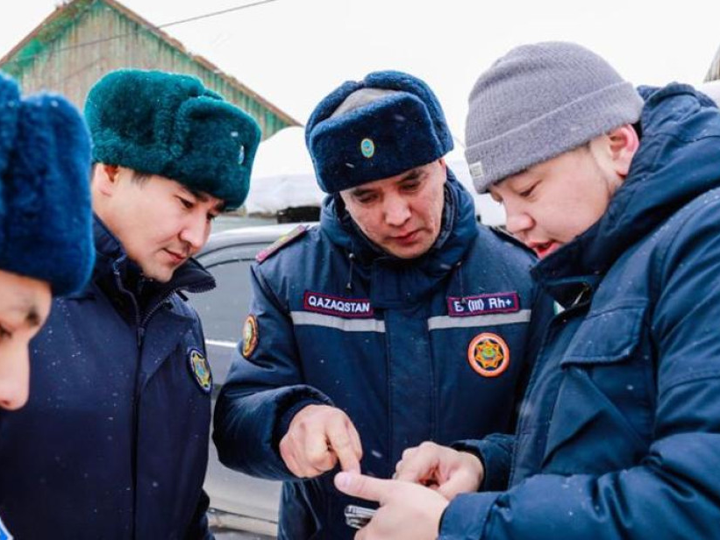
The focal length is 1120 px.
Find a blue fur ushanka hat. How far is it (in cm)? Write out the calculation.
Location: (173, 131)
Endpoints: (89, 95), (251, 165)
Size in pixels = sqrt((251 - 89)^2 + (165 - 95)^2) = 176 px
Real size ≈ 25.9 cm
Distance = focal length * real size / size in pixels = 1120 * 25.9 / 176 = 164.8 cm
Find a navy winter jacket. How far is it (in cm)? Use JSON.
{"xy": [379, 375], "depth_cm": 180.3}
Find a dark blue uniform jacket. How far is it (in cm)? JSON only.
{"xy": [110, 436], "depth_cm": 154.3}
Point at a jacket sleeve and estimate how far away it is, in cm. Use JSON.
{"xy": [705, 444], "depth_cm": 112.9}
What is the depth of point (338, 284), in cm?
186.0
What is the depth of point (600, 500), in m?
1.184
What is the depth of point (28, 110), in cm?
103.3
